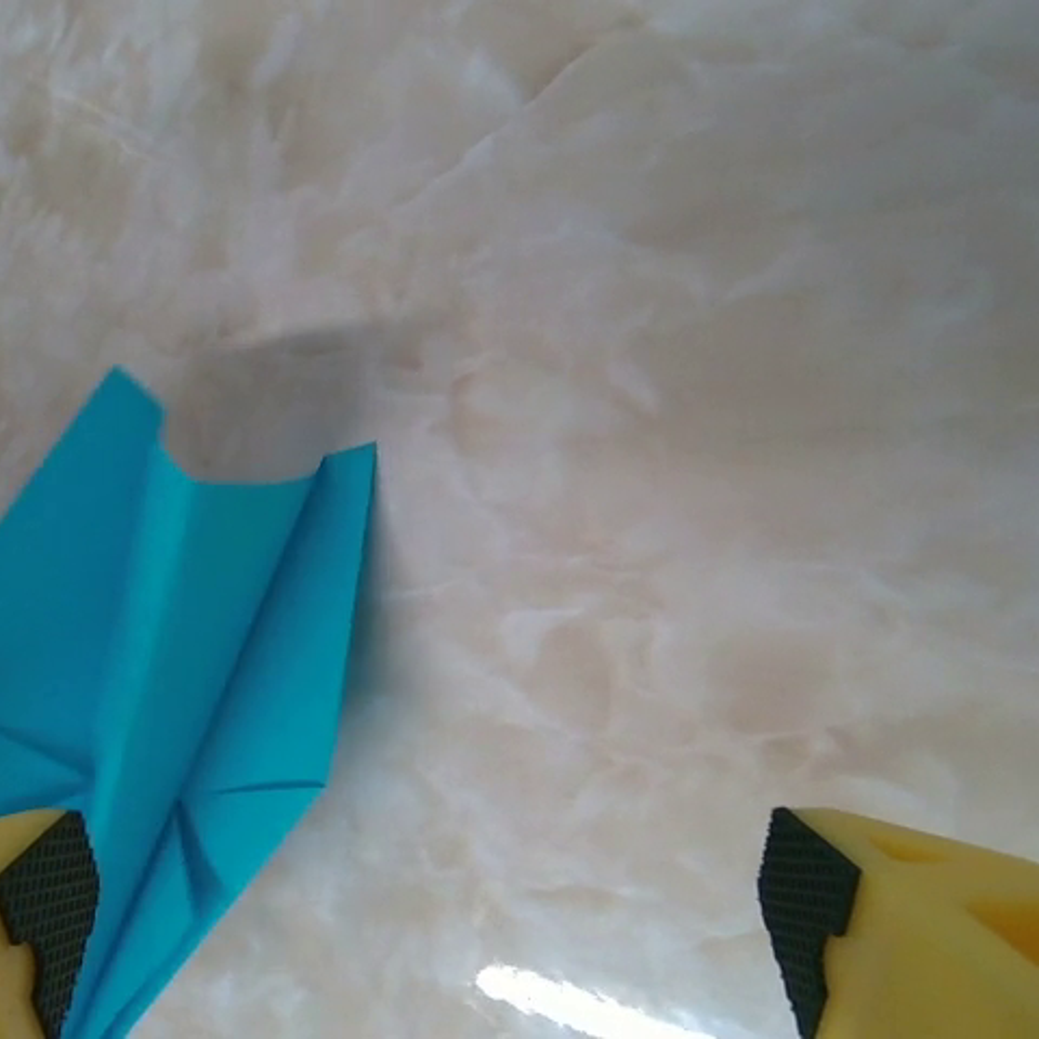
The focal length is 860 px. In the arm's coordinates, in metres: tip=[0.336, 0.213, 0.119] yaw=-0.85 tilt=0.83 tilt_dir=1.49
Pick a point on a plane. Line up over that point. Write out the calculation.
Plane: at (154, 693)
Where the gripper would land: (736, 740)
Offset right in the image: about -0.132 m
Offset up in the image: about 0.007 m
Image right, in the arm's axes = (cos(yaw), sin(yaw)) = (cos(-0.85), sin(-0.85)) = (0.660, -0.751)
Image up, in the arm's axes = (-sin(yaw), cos(yaw)) = (0.751, 0.660)
Move = offset right * image right + offset up * image up = -0.132 * (0.660, -0.751) + 0.007 * (0.751, 0.660) = (-0.082, 0.104) m
Target = tip + move = (0.336, 0.213) + (-0.082, 0.104) = (0.254, 0.317) m
Length of the move = sqrt((-0.082)^2 + 0.104^2) = 0.132 m
Lined up before the move (within 0.02 m)? 0.132 >= 0.02, so no
